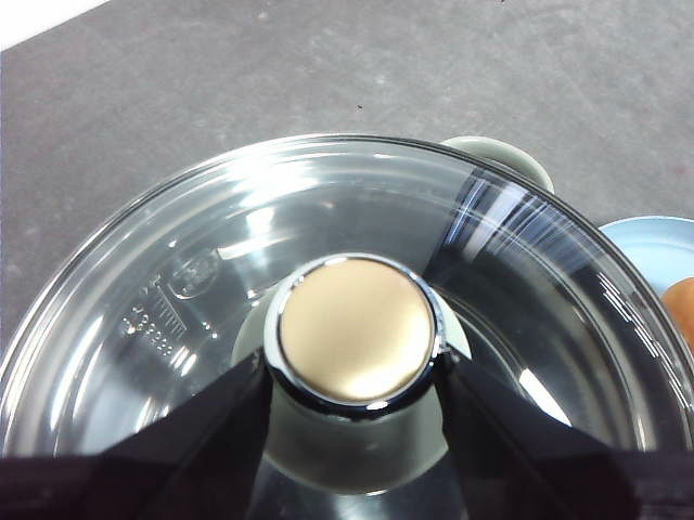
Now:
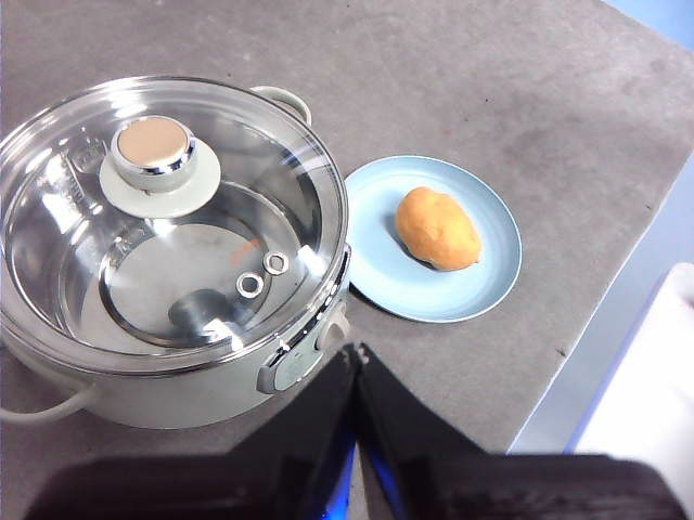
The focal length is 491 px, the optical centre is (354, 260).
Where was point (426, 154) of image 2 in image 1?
[657, 206]
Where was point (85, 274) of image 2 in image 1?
hidden
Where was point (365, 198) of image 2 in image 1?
hidden
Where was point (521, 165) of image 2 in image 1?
out of view
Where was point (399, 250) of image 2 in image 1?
hidden
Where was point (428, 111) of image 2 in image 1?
[645, 139]
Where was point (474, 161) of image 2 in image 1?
out of view
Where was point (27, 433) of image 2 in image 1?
out of view
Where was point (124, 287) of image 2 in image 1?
hidden
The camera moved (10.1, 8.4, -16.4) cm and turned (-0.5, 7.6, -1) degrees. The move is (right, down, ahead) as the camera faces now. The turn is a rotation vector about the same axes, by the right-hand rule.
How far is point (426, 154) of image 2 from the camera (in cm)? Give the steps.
Match in image 1: (657, 206)
Lens distortion: small
Corrected for the turn = (657, 206) rotated by (0.5, -7.6, 1) degrees = (574, 210)
Parallax in x = 574 - 426 = 148 px
Pixels from centre = 574 - 354 = 220 px
Depth = (focal length * move right - pixels from centre * move ahead) / parallax = (491 * 10.1 - 220 * (-16.4)) / 148 = (4959.1 - (-3608)) / 148 = 8567.1 / 148 = 57.9 cm
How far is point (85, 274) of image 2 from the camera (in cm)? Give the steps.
Match in image 1: hidden, so can't triangulate
Depth: about 38.6 cm
